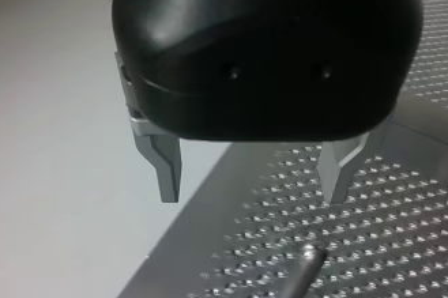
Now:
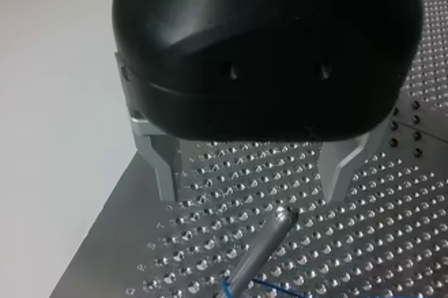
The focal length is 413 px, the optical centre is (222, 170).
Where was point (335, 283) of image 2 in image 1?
out of view
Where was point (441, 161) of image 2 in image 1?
out of view
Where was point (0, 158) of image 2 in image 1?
[82, 182]
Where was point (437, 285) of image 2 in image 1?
out of view
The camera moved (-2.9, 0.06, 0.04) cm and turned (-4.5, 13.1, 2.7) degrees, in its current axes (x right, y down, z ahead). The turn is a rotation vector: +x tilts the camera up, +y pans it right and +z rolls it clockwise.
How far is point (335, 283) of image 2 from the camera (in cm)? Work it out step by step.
Same point in image 1: out of view, so can't triangulate
Depth ≈ 35.5 cm
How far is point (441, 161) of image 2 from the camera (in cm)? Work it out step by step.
Same point in image 1: out of view, so can't triangulate
Depth ≈ 49.0 cm
